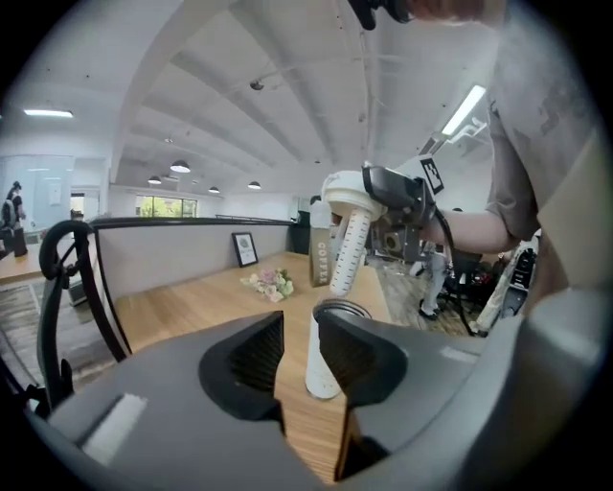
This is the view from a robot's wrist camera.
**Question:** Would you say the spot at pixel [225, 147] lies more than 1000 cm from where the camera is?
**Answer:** No

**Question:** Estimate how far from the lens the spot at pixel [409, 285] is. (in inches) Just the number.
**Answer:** 107.6

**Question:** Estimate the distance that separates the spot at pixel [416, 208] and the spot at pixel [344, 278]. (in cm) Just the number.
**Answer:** 12.5

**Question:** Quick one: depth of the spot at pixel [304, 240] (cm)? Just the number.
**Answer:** 149.3

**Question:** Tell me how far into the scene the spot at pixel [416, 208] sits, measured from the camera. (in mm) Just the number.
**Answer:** 150

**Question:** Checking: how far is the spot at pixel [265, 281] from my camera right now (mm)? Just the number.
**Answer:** 529

